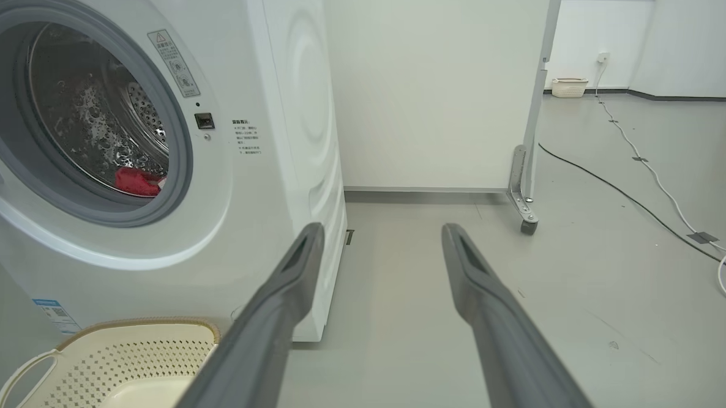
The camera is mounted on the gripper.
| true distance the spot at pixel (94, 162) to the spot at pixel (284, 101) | 43.1 centimetres |
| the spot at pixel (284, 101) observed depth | 40.3 centimetres |
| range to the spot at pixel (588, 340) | 56.3 centimetres |
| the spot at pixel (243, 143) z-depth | 37.7 centimetres |
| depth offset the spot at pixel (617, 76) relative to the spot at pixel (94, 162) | 200.3 centimetres |
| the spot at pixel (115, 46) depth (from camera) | 33.9 centimetres |
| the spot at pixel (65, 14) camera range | 32.4 centimetres |
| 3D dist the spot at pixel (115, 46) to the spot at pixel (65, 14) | 6.4 centimetres |
